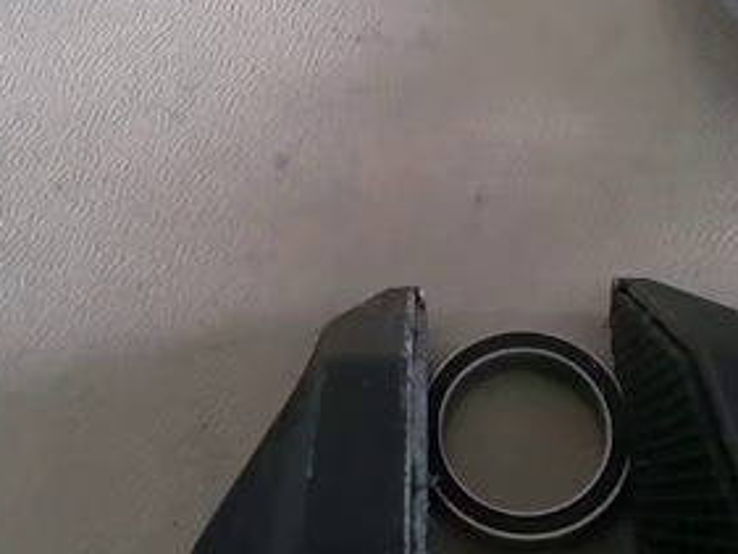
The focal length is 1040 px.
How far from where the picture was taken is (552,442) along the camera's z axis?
9.9cm

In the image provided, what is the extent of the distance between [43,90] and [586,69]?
0.224 feet

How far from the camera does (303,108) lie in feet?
0.412

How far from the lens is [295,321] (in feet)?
0.362

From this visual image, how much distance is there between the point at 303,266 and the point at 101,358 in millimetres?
23

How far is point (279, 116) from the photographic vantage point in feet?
0.412

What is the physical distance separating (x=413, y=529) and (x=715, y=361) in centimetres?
2.7

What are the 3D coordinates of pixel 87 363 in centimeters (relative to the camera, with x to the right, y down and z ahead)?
(-3.0, 0.9, 11.1)

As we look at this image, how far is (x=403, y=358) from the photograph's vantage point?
0.084 m

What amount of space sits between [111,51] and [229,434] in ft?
0.189

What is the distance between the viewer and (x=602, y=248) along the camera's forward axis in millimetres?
111

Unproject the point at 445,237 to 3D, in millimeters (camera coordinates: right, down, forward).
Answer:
(8, -4, 114)

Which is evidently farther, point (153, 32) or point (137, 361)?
point (153, 32)

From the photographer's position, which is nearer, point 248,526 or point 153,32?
point 248,526

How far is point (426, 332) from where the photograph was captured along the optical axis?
10.7cm

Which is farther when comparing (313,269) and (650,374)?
(313,269)

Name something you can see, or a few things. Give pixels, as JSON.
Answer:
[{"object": "small black ring", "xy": [531, 431]}]

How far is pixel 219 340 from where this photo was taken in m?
0.110
